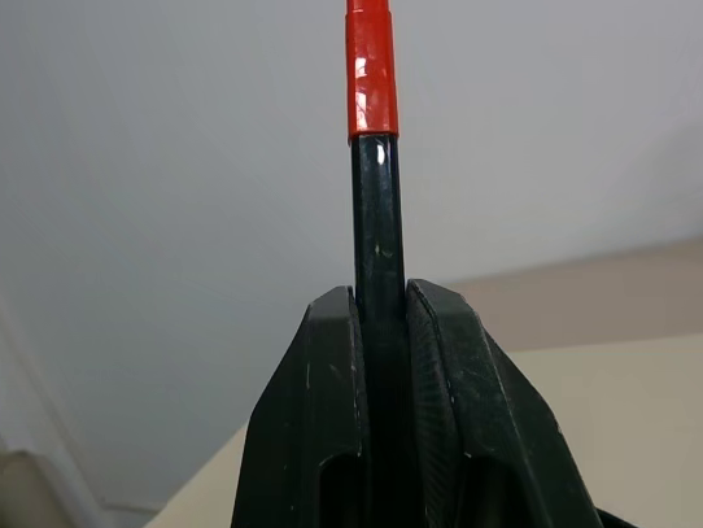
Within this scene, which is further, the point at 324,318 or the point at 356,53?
the point at 356,53

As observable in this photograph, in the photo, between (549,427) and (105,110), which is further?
(105,110)

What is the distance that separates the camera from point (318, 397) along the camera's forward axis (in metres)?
0.07

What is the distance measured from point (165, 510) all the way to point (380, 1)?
409 mm

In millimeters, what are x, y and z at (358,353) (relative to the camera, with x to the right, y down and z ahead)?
(1, 13, 73)

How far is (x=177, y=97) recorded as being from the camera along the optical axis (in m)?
0.74

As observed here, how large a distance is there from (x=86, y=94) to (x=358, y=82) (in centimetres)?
85.0

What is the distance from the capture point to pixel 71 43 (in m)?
0.78

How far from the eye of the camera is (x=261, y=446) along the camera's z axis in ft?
0.20

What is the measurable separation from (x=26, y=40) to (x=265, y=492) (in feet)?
3.29

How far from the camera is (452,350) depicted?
71mm

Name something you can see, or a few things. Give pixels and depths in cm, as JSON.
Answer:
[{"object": "long marker", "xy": [372, 135], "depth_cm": 10.5}]

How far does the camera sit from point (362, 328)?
0.09 meters

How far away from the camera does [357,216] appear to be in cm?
10.3

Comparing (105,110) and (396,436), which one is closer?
(396,436)

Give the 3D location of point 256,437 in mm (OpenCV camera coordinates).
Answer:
(-12, 22, 63)

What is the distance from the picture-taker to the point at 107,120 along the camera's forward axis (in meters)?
0.80

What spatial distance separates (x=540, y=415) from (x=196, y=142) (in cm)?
76.2
